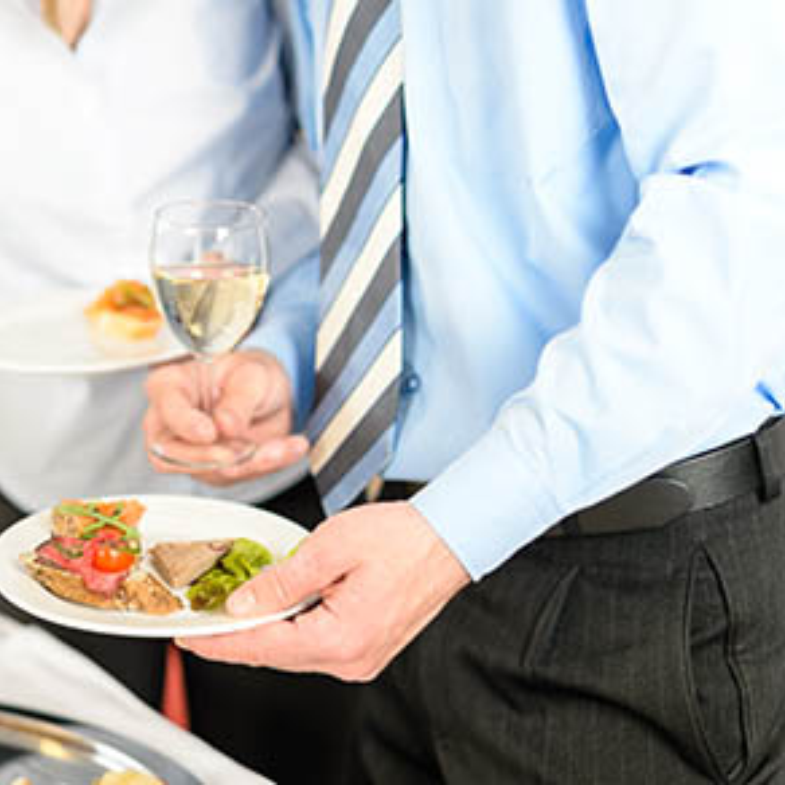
The plate of appetizers at (141, 563) sits 1.5m from the camera.
The white plate at (151, 533) appears at a camera distance of 1.6m.
The camera sees the shirt cuff at (487, 504) at a depth of 1.4m.
Seen from the camera, the glass of white wine held up at (211, 299) lies at a depth of 1.6m.
Measured from the camera, the point at (245, 232) is 1.6m away.
Between the point at (452, 641) and the point at (232, 627), the one that lies farther from the camera is the point at (452, 641).
A string stretched from the shirt cuff at (487, 504) to the plate of appetizers at (141, 563) would measure 0.2m.
The point at (211, 47) appears at a camera distance of 1.9m.
